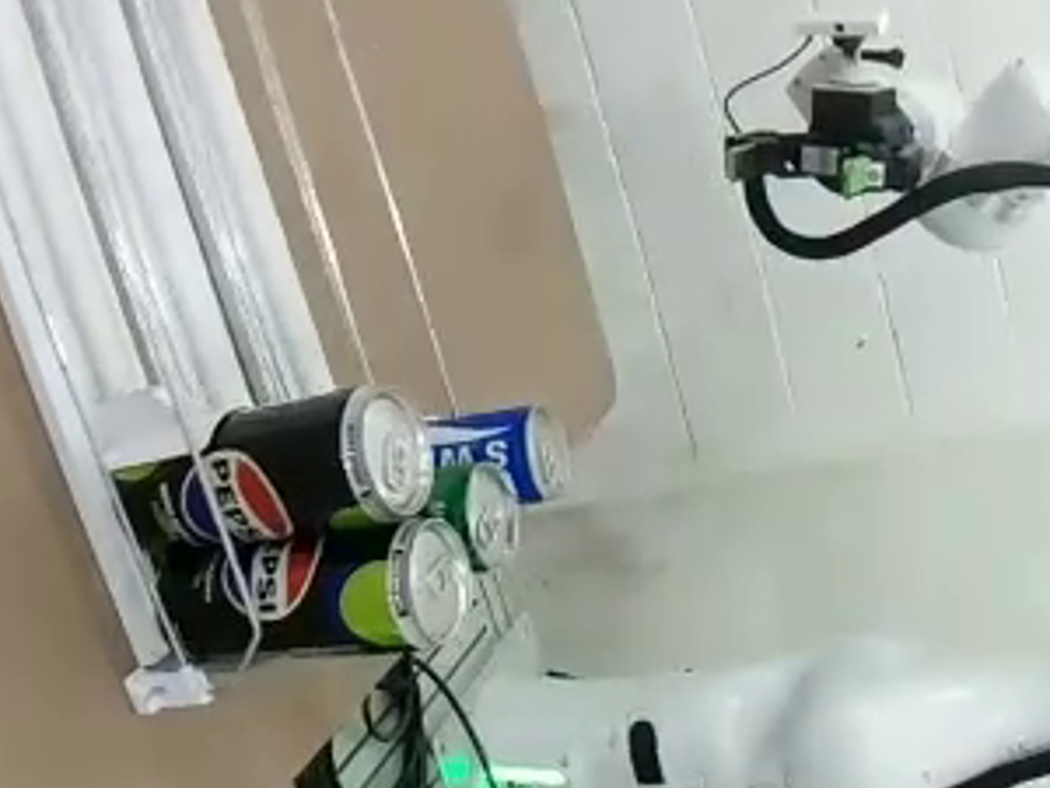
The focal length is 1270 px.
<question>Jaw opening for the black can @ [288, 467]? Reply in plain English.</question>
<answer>I'd say 5.2 cm.</answer>
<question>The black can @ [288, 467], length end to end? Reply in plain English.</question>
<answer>I'd say 13.6 cm.</answer>
